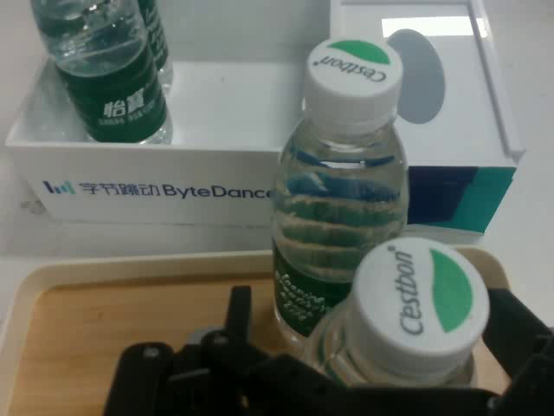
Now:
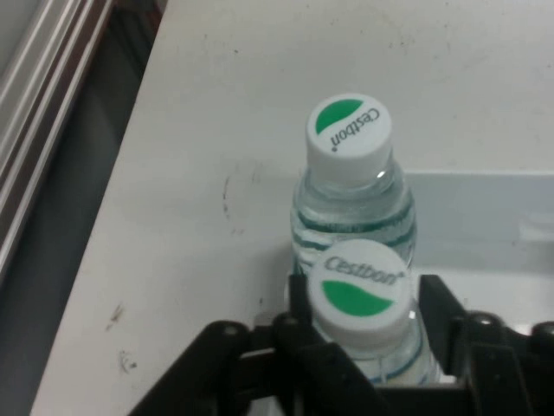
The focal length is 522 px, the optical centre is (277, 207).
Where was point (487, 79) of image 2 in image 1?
out of view
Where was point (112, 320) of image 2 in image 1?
out of view
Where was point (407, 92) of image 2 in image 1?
out of view
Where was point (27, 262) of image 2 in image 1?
out of view
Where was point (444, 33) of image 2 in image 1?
out of view
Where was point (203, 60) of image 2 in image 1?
out of view
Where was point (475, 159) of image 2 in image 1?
out of view
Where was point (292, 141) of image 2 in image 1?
out of view
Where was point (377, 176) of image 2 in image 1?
moved
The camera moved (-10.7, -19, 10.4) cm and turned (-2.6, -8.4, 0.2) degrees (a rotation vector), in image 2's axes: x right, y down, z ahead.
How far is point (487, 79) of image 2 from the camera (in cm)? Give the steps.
In image 1: out of view, so can't triangulate
Depth ≈ 44.1 cm
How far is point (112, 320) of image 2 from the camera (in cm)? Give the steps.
In image 1: out of view, so can't triangulate
Depth ≈ 37.5 cm
